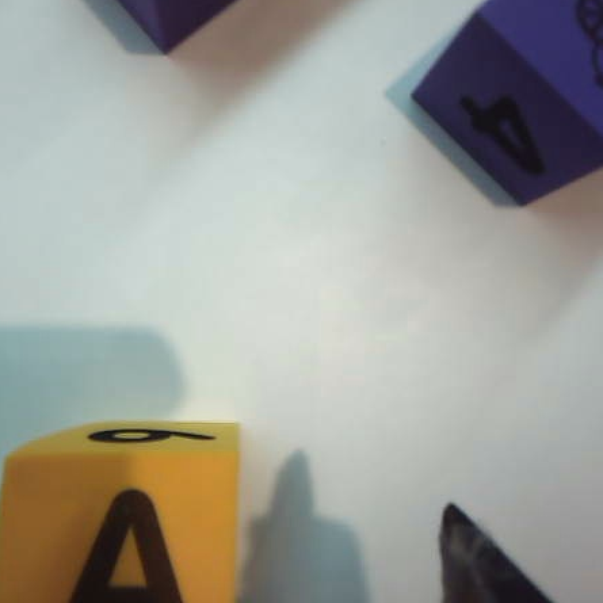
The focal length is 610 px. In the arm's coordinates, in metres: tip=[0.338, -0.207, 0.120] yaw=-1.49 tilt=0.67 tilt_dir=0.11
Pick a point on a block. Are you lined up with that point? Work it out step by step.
Block: at (568, 67)
Spot straight below the gripper: (225, 486)
Offset right in the picture ≈ 0.077 m
Offset up in the picture ≈ 0.098 m
Picture right, in the arm's axes = (cos(yaw), sin(yaw)) = (cos(-1.49), sin(-1.49)) = (0.081, -0.997)
Picture up, in the arm's axes = (-sin(yaw), cos(yaw)) = (0.997, 0.081)
Move = offset right × picture right + offset up × picture up = 0.077 × (0.081, -0.997) + 0.098 × (0.997, 0.081) = (0.104, -0.069) m
Goal = tip + move = (0.338, -0.207) + (0.104, -0.069) = (0.442, -0.276) m
Length of the move = √(0.104² + (-0.069)²) = 0.125 m
Lined up (within 0.02 m)? 0.125 ≥ 0.02, so no
